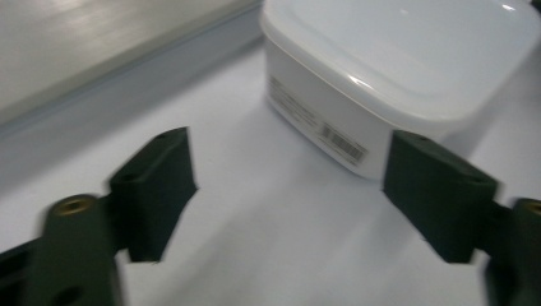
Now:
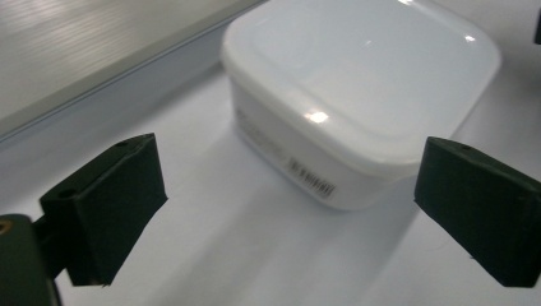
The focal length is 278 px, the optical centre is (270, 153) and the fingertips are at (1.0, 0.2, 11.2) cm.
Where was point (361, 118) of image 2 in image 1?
[399, 79]
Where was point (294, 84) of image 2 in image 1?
[333, 47]
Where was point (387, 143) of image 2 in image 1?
[425, 100]
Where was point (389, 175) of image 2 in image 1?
[431, 130]
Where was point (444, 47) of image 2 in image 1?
[482, 17]
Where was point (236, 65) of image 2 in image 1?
[277, 31]
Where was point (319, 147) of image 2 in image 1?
[357, 105]
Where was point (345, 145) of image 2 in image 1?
[383, 102]
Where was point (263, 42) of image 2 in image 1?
[302, 11]
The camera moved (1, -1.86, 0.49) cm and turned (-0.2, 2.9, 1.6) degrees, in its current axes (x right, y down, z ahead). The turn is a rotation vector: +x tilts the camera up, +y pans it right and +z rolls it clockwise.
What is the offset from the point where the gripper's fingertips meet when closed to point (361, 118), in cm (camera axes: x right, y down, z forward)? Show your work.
Same point in image 1: (399, 79)
Lens distortion: small
With the camera's turn undone = (399, 79) rotated by (0.2, -2.9, -1.6) degrees = (380, 76)
Parallax in y = 76 − 118 = -42 px
Pixels from centre = 76 − 153 = -77 px
Depth = (focal length × move down − pixels from centre × move ahead) ÷ parallax = (278 × (-1.86) − (-77) × 0.49) ÷ (-42) = (-517.08 − (-37.73)) ÷ (-42) = -479.35 ÷ (-42) = 11.4 cm
Right of the camera = (x − centre x) × depth ÷ focal length = (361 − 270) × 11.4 ÷ 278 = 3.7 cm
Down from the camera = (y − centre y) × depth ÷ focal length = (118 − 153) × 11.4 ÷ 278 = -1.4 cm
From the fingertips = (right, down, depth) − fingertips = (3.7, -1.4, 11.4) − (1.0, 0.2, 11.2) = (2.7, -1.6, 0.2) cm
If I closed now, would that point be between the fingertips? maybe
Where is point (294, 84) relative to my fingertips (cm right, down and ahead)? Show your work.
Same point in image 1: (333, 47)
Lens distortion: small
With the camera's turn undone = (333, 47) rotated by (0.2, -2.9, -1.6) degrees = (315, 45)
Parallax in y = 45 − 84 = -39 px
Pixels from centre = 45 − 153 = -108 px
Depth = (focal length × move down − pixels from centre × move ahead) ÷ parallax = (278 × (-1.86) − (-108) × 0.49) ÷ (-39) = (-517.08 − (-52.92)) ÷ (-39) = -464.16 ÷ (-39) = 11.9 cm
Right of the camera = (x − centre x) × depth ÷ focal length = (294 − 270) × 11.9 ÷ 278 = 1.0 cm
Down from the camera = (y − centre y) × depth ÷ focal length = (84 − 153) × 11.9 ÷ 278 = -3.0 cm
From the fingertips = (right, down, depth) − fingertips = (1.0, -3.0, 11.9) − (1.0, 0.2, 11.2) = (0.0, -3.2, 0.7) cm
If I closed now, would that point be between the fingertips? no
